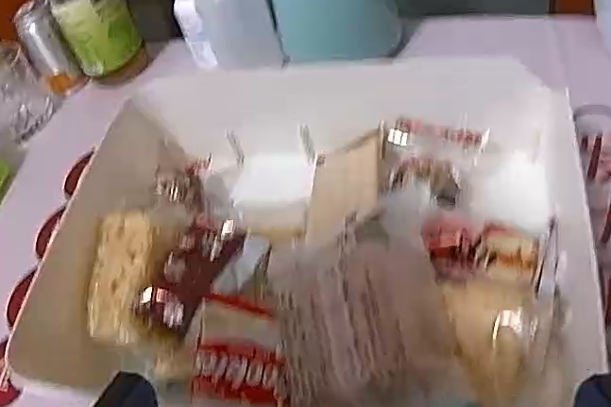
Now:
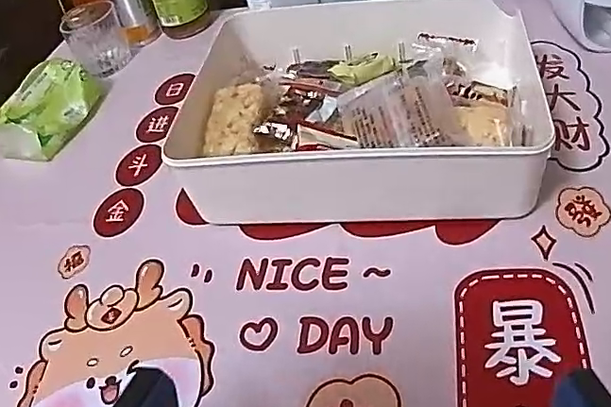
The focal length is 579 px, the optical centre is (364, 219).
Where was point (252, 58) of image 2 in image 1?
[176, 144]
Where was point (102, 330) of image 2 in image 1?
out of view
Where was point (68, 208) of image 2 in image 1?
out of view
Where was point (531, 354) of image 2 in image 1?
out of view
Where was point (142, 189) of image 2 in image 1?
hidden
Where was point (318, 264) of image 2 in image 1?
out of view
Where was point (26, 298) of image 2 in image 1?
out of view
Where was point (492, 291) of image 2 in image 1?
out of view
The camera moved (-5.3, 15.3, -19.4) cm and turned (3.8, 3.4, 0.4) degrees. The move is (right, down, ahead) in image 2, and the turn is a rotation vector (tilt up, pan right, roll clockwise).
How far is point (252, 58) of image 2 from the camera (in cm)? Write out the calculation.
In image 1: (176, 144)
Lens distortion: too large to triangulate
Depth ≈ 63.6 cm
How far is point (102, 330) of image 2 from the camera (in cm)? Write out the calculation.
In image 1: out of view, so can't triangulate
Depth ≈ 44.8 cm
